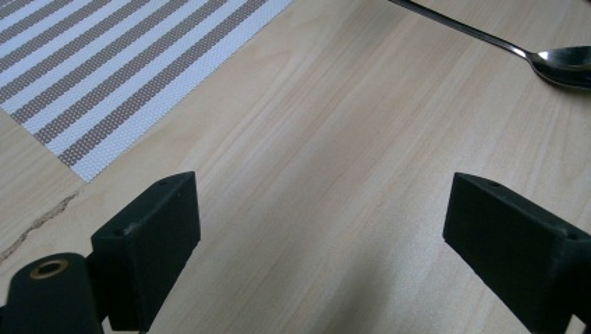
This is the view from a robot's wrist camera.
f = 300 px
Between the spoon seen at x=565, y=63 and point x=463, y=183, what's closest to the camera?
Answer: point x=463, y=183
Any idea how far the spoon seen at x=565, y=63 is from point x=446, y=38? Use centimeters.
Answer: roughly 6.7cm
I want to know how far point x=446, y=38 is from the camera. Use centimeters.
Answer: roughly 19.6cm
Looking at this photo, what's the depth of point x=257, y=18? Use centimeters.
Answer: roughly 20.5cm
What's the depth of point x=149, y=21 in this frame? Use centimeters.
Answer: roughly 20.5cm
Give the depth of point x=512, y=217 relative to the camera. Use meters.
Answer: roughly 0.066m
